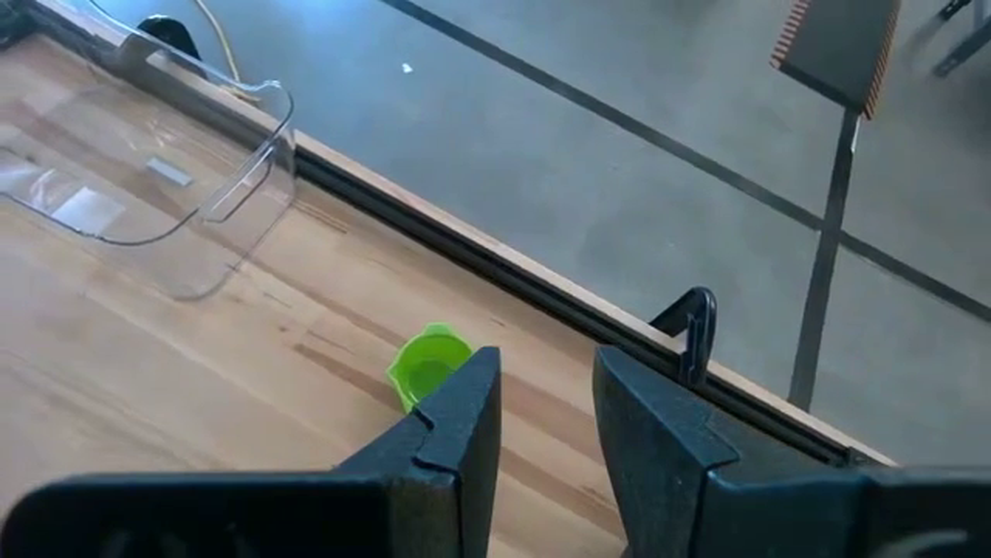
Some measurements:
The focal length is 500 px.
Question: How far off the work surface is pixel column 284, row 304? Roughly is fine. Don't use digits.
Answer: zero centimetres

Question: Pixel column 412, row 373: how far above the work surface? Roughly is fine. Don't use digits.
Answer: two centimetres

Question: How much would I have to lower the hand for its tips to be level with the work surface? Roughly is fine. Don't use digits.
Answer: thirty-one centimetres

